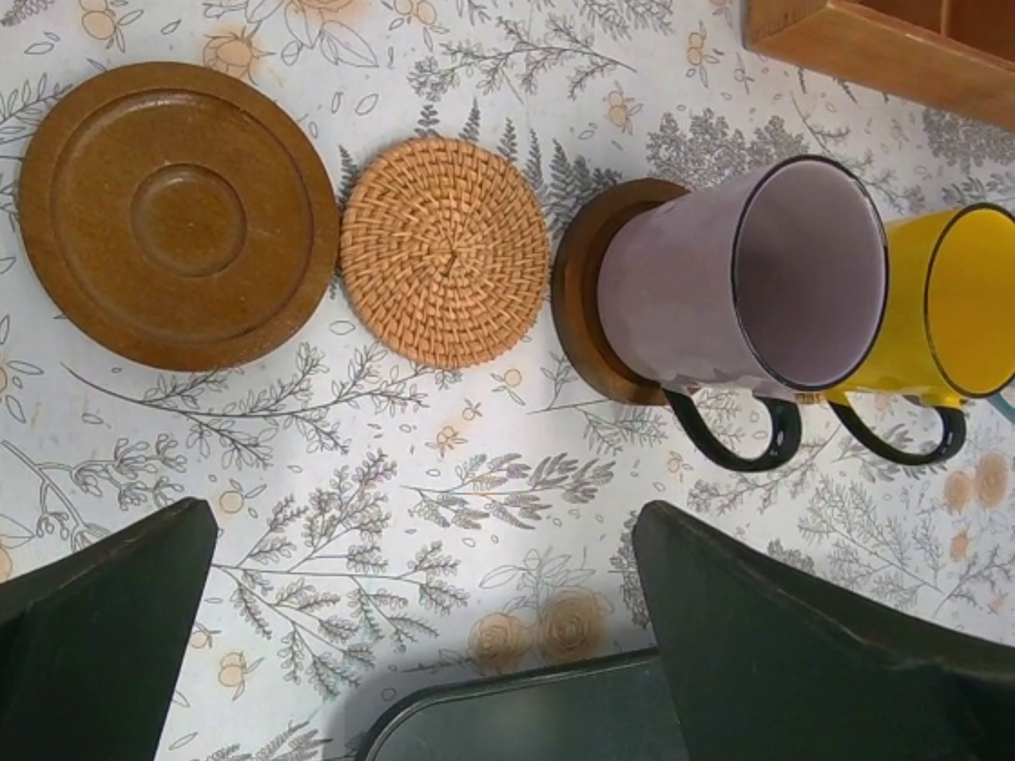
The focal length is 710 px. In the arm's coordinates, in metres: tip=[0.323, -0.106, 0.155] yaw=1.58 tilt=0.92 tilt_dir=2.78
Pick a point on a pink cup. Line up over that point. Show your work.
Pink cup: at (783, 260)
Going straight down, the gripper lands at: (270, 455)
Offset right in the picture ≈ 0.220 m
Offset up in the picture ≈ 0.085 m
Picture right, in the arm's axes = (cos(yaw), sin(yaw)) = (cos(1.58), sin(1.58)) = (-0.009, 1.000)
Picture up, in the arm's axes = (-sin(yaw), cos(yaw)) = (-1.000, -0.009)
Move = offset right · picture right + offset up · picture up = 0.220 · (-0.009, 1.000) + 0.085 · (-1.000, -0.009) = (-0.087, 0.219) m
Target = tip + move = (0.323, -0.106) + (-0.087, 0.219) = (0.236, 0.113) m
Distance to move = √((-0.087)² + 0.219²) = 0.236 m
Already lined up (within 0.02 m)? 0.236 ≥ 0.02, so no
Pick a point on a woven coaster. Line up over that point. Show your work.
Woven coaster: at (444, 240)
Going straight down, the gripper lands at: (270, 455)
Offset right in the picture ≈ 0.072 m
Offset up in the picture ≈ 0.089 m
Picture right, in the arm's axes = (cos(yaw), sin(yaw)) = (cos(1.58), sin(1.58)) = (-0.009, 1.000)
Picture up, in the arm's axes = (-sin(yaw), cos(yaw)) = (-1.000, -0.009)
Move = offset right · picture right + offset up · picture up = 0.072 · (-0.009, 1.000) + 0.089 · (-1.000, -0.009) = (-0.090, 0.071) m
Target = tip + move = (0.323, -0.106) + (-0.090, 0.071) = (0.233, -0.035) m
Distance to move = √((-0.090)² + 0.071²) = 0.115 m
Already lined up (within 0.02 m)? 0.115 ≥ 0.02, so no
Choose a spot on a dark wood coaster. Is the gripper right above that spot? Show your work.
Dark wood coaster: at (178, 212)
Going straight down, the gripper lands at: (270, 455)
Offset right in the picture ≈ -0.034 m
Offset up in the picture ≈ 0.089 m
Picture right, in the arm's axes = (cos(yaw), sin(yaw)) = (cos(1.58), sin(1.58)) = (-0.009, 1.000)
Picture up, in the arm's axes = (-sin(yaw), cos(yaw)) = (-1.000, -0.009)
Move = offset right · picture right + offset up · picture up = -0.034 · (-0.009, 1.000) + 0.089 · (-1.000, -0.009) = (-0.089, -0.035) m
Target = tip + move = (0.323, -0.106) + (-0.089, -0.035) = (0.234, -0.141) m
Distance to move = √((-0.089)² + (-0.035)²) = 0.096 m
Lined up (within 0.02 m)? 0.096 ≥ 0.02, so no
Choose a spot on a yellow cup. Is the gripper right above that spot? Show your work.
Yellow cup: at (968, 357)
Going straight down, the gripper lands at: (270, 455)
Offset right in the picture ≈ 0.331 m
Offset up in the picture ≈ 0.043 m
Picture right, in the arm's axes = (cos(yaw), sin(yaw)) = (cos(1.58), sin(1.58)) = (-0.009, 1.000)
Picture up, in the arm's axes = (-sin(yaw), cos(yaw)) = (-1.000, -0.009)
Move = offset right · picture right + offset up · picture up = 0.331 · (-0.009, 1.000) + 0.043 · (-1.000, -0.009) = (-0.046, 0.331) m
Target = tip + move = (0.323, -0.106) + (-0.046, 0.331) = (0.277, 0.225) m
Distance to move = √((-0.046)² + 0.331²) = 0.334 m
Lined up (within 0.02 m)? 0.334 ≥ 0.02, so no
